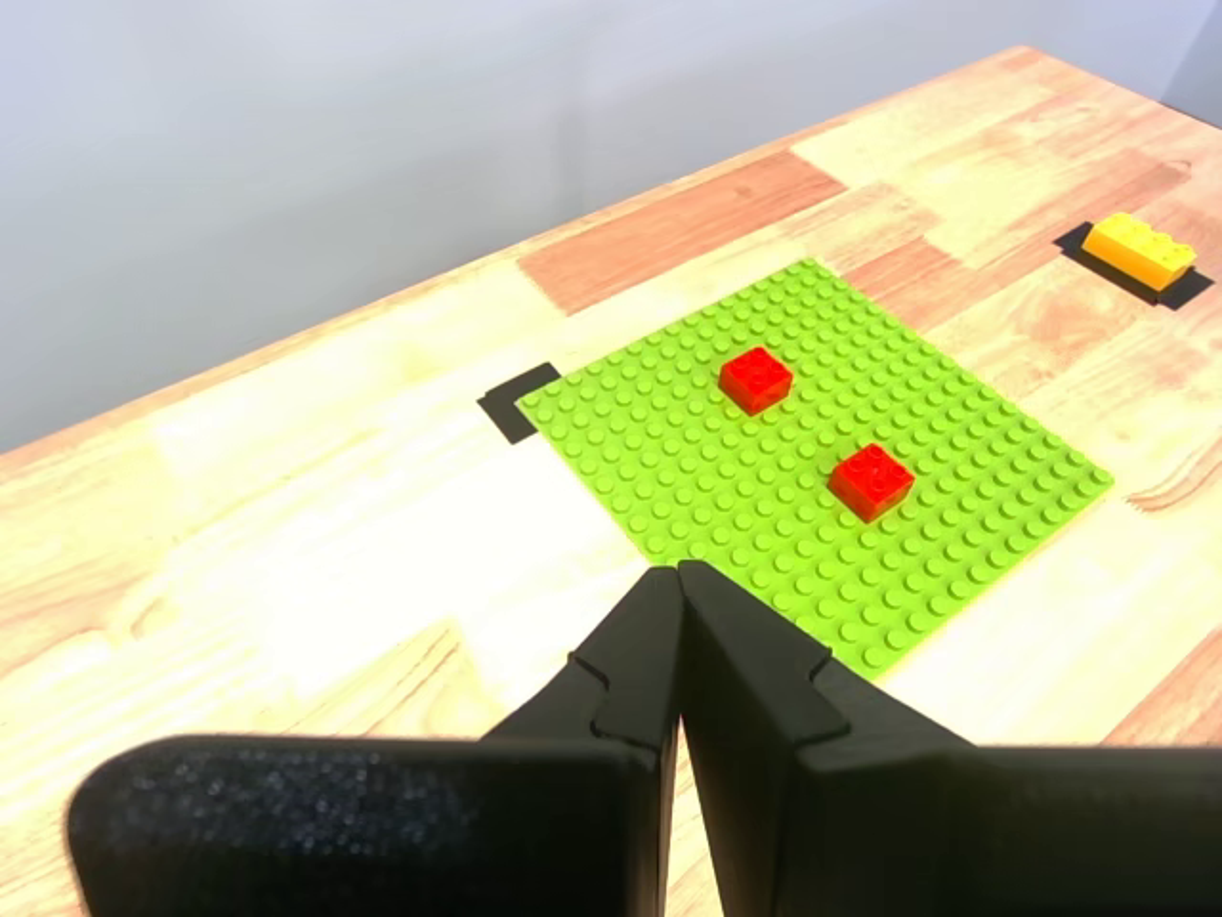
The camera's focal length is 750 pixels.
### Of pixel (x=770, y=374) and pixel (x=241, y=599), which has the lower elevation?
Pixel (x=241, y=599)

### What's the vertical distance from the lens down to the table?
347 mm

